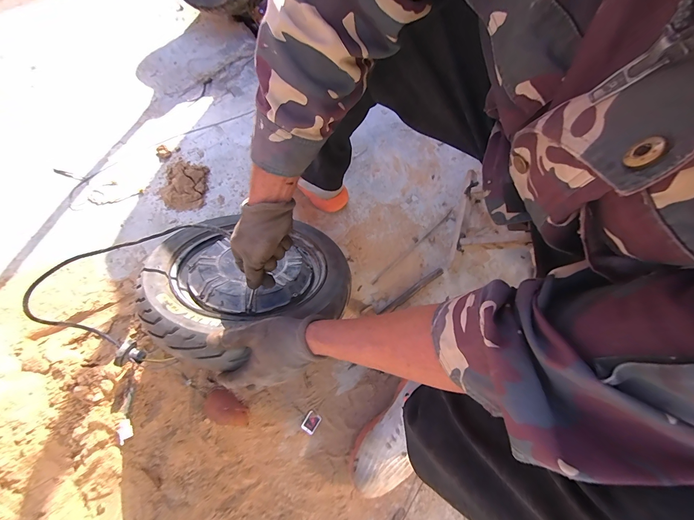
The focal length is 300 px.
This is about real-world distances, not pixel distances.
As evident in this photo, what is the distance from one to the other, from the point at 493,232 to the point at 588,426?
0.630 m

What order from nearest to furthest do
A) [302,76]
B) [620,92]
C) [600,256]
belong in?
[620,92]
[600,256]
[302,76]

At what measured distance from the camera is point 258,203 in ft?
1.210

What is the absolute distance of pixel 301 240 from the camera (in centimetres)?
63.8

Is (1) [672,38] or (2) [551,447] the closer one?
(1) [672,38]

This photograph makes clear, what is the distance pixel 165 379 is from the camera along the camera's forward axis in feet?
1.954

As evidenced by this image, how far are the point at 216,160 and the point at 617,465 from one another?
2.964 ft

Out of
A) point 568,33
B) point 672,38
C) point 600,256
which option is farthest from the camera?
point 600,256

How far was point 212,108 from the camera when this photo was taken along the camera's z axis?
0.910m

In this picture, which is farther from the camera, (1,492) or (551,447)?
(1,492)

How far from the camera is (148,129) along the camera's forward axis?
862 mm

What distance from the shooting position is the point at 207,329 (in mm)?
412

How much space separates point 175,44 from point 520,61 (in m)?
1.310

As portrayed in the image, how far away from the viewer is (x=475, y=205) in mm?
779

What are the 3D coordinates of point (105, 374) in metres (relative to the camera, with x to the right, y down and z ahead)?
(-0.455, 0.215, 0.561)

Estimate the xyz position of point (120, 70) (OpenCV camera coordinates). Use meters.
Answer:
(-0.878, -0.737, 1.160)

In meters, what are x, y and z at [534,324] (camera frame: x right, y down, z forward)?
(0.136, 0.047, 0.215)

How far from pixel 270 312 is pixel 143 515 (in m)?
0.415

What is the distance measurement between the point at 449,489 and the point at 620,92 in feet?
1.419

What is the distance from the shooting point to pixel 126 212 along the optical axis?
29.13 inches

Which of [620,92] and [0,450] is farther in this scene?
[0,450]

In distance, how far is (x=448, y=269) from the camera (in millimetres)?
708

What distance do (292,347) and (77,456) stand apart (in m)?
0.492
